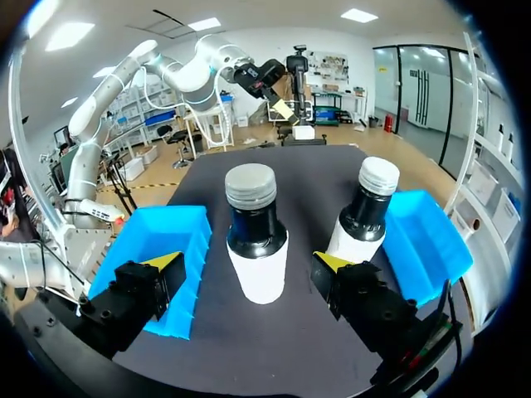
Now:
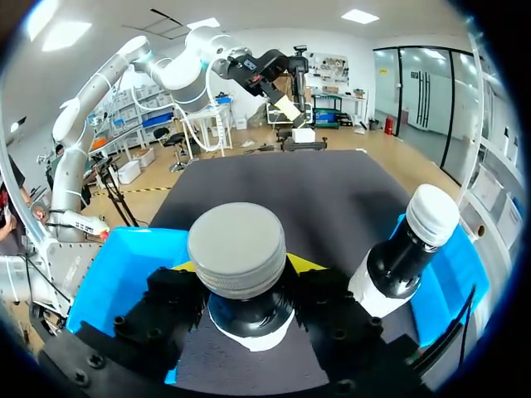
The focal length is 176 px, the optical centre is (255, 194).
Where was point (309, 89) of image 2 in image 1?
[309, 87]
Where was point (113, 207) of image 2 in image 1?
[119, 202]
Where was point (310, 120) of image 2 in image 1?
[310, 118]
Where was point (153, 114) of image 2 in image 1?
[155, 113]
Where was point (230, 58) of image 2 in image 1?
[236, 67]
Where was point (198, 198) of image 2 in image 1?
[208, 186]
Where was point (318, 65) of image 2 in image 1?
[318, 63]
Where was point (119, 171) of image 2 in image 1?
[124, 167]
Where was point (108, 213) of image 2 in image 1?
hidden
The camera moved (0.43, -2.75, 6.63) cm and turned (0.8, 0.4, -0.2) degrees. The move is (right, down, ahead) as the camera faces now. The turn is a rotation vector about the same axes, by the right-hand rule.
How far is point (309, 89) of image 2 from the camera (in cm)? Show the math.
In image 1: (309, 87)
Lens distortion: too large to triangulate
Depth ≈ 296.5 cm
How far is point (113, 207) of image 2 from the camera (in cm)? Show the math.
In image 1: (119, 202)
Lens distortion: too large to triangulate
Depth ≈ 172.1 cm
